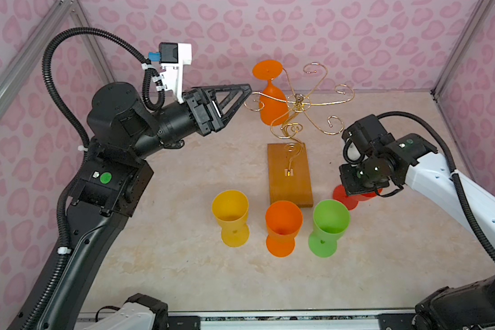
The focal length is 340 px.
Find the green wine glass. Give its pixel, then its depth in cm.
(332, 219), 81.8 cm
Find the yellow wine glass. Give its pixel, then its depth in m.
(231, 208), 0.836 m
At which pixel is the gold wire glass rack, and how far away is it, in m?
(288, 129), 0.843 m
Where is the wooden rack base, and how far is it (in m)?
(289, 181), 0.990 m
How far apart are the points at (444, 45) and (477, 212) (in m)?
0.810
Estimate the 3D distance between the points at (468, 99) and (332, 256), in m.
0.698
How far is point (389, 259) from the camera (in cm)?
85.8
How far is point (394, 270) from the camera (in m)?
0.845
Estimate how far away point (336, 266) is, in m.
0.848
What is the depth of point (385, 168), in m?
0.572
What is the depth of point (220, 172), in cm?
102.6
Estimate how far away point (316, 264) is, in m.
0.851
